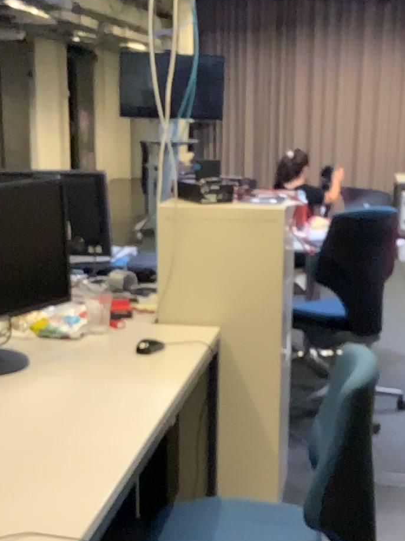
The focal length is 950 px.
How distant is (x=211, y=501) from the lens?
2465 millimetres

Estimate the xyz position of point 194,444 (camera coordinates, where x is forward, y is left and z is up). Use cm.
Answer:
(309, 3, -57)

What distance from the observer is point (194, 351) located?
272cm

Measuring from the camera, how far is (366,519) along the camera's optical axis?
6.83ft

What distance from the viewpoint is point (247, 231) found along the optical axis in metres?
3.02

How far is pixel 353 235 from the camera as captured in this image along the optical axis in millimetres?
4176

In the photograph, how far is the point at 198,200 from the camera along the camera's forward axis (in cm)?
317

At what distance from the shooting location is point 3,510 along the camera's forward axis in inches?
65.7

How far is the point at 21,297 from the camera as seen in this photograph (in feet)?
8.68

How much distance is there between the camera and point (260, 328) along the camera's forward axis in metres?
3.07
